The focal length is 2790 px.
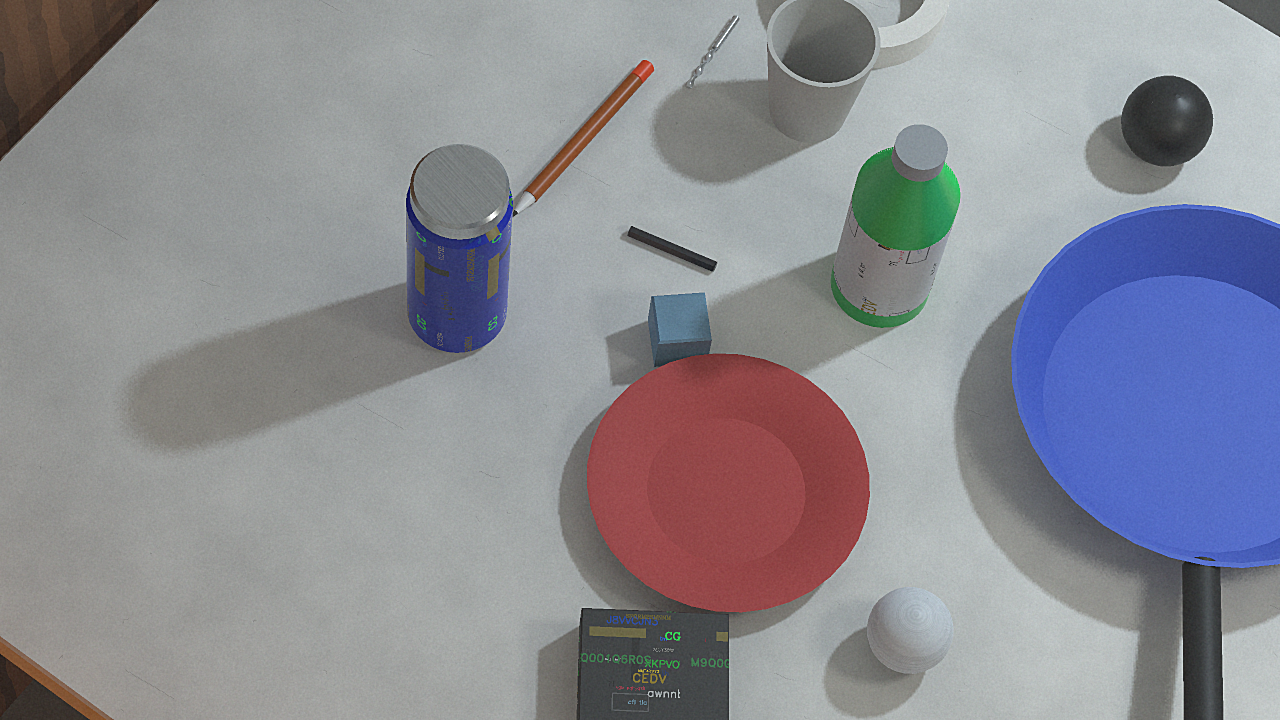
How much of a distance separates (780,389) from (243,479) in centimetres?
32.0

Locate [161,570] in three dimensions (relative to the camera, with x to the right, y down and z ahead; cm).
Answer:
(-27.3, 12.0, 159.3)

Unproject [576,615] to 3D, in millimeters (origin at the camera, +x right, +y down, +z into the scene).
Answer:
(-36, 146, 1598)

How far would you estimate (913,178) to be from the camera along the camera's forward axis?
61.85 inches

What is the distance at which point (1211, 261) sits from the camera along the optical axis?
1.718 meters

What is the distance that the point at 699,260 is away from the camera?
5.584 ft

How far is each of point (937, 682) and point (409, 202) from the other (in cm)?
40.6

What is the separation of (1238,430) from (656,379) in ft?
1.156

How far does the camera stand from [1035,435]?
1.627m

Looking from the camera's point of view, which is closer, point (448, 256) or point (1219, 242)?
point (448, 256)

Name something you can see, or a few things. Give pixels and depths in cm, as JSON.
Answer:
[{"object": "cup", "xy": [820, 56], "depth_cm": 175.3}, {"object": "jar", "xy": [458, 247], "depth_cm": 155.1}]

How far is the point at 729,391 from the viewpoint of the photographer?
5.439ft

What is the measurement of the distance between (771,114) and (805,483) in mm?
254

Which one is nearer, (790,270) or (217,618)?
(217,618)

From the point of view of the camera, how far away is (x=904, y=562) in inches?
64.05

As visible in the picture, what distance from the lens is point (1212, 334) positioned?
1.706 meters

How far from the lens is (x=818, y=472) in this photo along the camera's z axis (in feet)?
5.382
